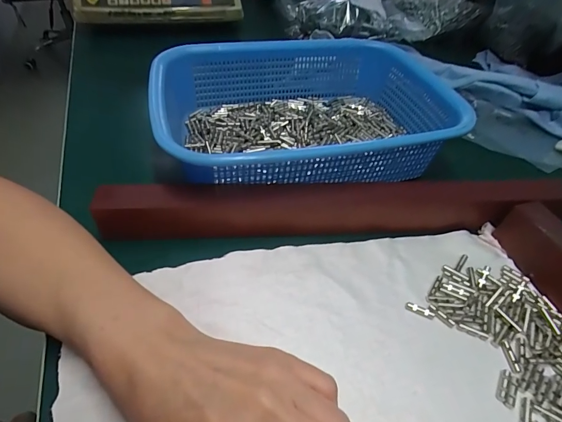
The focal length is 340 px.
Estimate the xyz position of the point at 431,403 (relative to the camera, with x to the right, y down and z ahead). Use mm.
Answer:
(93, 118, 207)

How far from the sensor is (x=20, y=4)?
5.642ft

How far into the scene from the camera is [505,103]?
1.423 feet

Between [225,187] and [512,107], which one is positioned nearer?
[225,187]

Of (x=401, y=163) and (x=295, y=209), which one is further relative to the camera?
(x=401, y=163)

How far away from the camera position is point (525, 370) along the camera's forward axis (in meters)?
0.220

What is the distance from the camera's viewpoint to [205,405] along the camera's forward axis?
0.142 metres

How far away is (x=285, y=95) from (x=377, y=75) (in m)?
0.121

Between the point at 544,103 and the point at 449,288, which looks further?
the point at 544,103

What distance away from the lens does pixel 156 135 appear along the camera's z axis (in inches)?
9.61

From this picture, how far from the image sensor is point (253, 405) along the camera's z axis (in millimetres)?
139

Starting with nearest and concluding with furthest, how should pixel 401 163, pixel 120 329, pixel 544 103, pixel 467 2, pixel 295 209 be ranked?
pixel 120 329
pixel 295 209
pixel 401 163
pixel 544 103
pixel 467 2

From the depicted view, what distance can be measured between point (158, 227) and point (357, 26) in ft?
1.326

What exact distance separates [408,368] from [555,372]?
0.095 metres

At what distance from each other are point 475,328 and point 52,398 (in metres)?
0.274

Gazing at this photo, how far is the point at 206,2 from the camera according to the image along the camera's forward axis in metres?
0.543

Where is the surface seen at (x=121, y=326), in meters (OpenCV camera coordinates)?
(-0.084, 0.061, 0.178)

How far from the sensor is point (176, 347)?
173 millimetres

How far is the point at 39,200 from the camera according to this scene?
25.5cm

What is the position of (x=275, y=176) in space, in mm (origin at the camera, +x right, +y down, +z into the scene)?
(-4, -29, 279)

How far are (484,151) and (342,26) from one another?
25.6cm

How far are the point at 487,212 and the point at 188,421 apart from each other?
277mm

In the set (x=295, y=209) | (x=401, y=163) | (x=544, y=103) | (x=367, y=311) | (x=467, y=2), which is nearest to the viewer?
(x=367, y=311)
